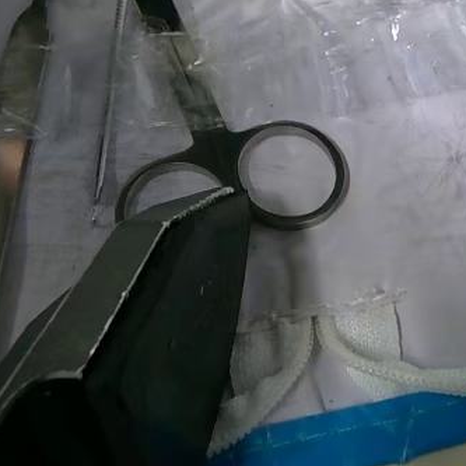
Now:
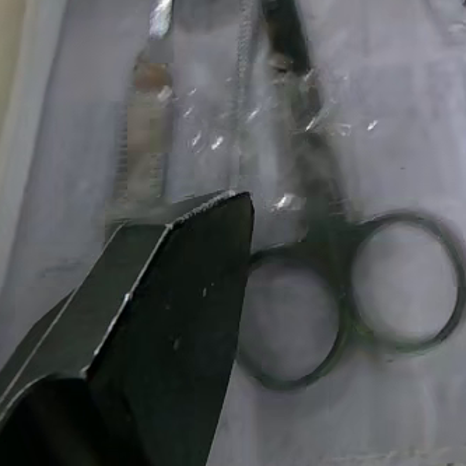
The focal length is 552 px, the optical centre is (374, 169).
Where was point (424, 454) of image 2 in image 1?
[289, 310]
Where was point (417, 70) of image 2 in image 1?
[284, 25]
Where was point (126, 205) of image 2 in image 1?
out of view
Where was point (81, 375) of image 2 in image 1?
on the gripper
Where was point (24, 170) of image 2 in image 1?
out of view
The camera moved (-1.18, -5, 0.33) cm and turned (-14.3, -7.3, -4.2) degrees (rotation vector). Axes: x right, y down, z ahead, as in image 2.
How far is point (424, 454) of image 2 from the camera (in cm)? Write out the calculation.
In image 1: (289, 310)
Lens distortion: small
Without the rotation = (289, 310) rotated by (14.3, 7.3, 4.2) degrees = (357, 165)
Parallax in y = 165 - 454 = -289 px
Pixels from centre = 165 - 169 = -4 px
Depth = (focal length * move down - pixels from centre * move ahead) / parallax = (552 * (-5) - (-4) * 0.33) / (-289) = (-2760 - (-1.32)) / (-289) = -2758.68 / (-289) = 9.5 cm
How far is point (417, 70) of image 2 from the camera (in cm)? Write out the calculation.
In image 1: (284, 25)
Lens distortion: small
Without the rotation = (284, 25) rotated by (14.3, 7.3, 4.2) degrees = (367, -138)
Parallax in y = -138 - 70 = -208 px
Pixels from centre = -138 - 169 = -307 px
Depth = (focal length * move down - pixels from centre * move ahead) / parallax = (552 * (-5) - (-307) * 0.33) / (-208) = (-2760 - (-101.31)) / (-208) = -2658.69 / (-208) = 12.8 cm
